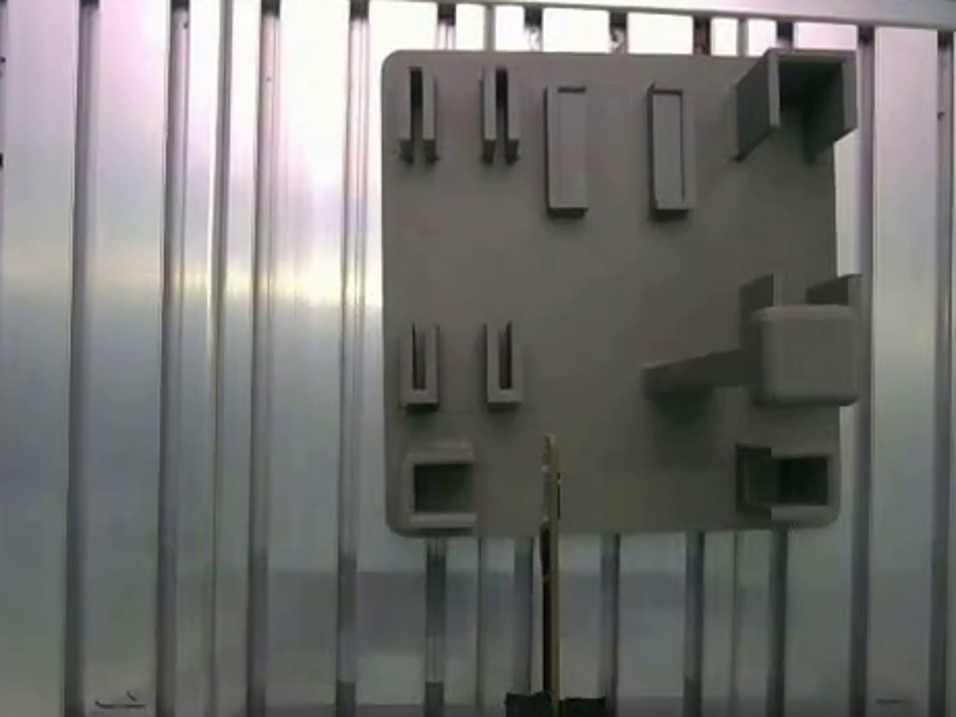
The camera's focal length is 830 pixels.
Can I get the width of the grey fixture plate at (x=585, y=204)?
A: 50 millimeters
B: 100 millimeters
C: 200 millimeters
Answer: C
Give the depth of the grey fixture plate at (x=585, y=204) relative to the camera.
A: 359 millimeters
B: 196 millimeters
Answer: A
